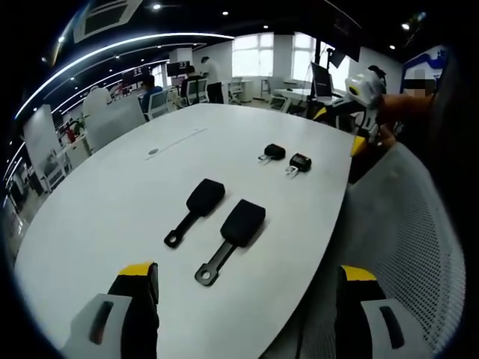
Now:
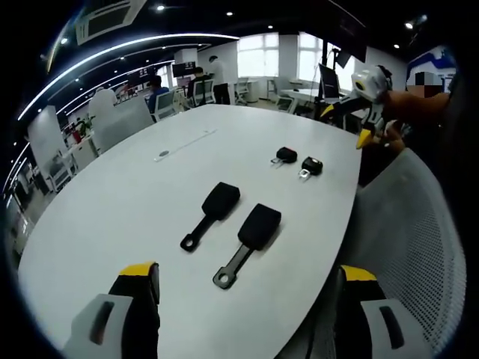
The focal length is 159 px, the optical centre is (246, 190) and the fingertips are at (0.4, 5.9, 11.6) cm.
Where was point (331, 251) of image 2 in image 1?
[318, 248]
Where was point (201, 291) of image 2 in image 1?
[184, 288]
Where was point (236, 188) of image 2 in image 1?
[220, 185]
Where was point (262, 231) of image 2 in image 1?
[246, 228]
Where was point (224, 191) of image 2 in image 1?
[209, 187]
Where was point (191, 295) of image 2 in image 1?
[174, 291]
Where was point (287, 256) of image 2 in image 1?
[272, 253]
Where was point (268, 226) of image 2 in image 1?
[252, 222]
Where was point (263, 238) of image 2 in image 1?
[247, 235]
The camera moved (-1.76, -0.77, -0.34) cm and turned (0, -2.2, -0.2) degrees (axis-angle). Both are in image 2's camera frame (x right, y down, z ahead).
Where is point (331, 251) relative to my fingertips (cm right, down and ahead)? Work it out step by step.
In image 1: (318, 248)
Lens distortion: too large to triangulate
Depth: about 23.3 cm
Right of the camera: about 14.6 cm
Down from the camera: about 10.6 cm
From the fingertips = (right, down, depth) - fingertips = (14.6, 10.6, 23.3) - (0.4, 5.9, 11.6) = (14.2, 4.7, 11.7) cm
Would the fingertips close on that exact spot? no
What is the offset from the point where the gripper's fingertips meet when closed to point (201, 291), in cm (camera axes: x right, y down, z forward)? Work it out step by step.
In image 1: (184, 288)
Lens distortion: too large to triangulate
Depth: about 19.6 cm
Right of the camera: about -6.7 cm
Down from the camera: about 15.0 cm
From the fingertips = (right, down, depth) - fingertips = (-6.7, 15.0, 19.6) - (0.4, 5.9, 11.6) = (-7.1, 9.1, 8.0) cm
Would the fingertips close on that exact spot? no
